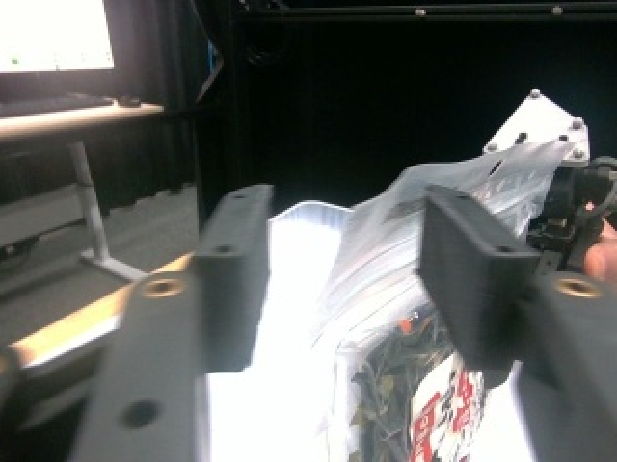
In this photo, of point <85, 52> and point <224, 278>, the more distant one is point <85, 52>.
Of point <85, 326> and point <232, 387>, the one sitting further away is point <85, 326>.
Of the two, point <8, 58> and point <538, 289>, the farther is point <8, 58>.
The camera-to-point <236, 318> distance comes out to 8.7 centimetres.
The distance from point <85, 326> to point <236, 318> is 49.0 centimetres.
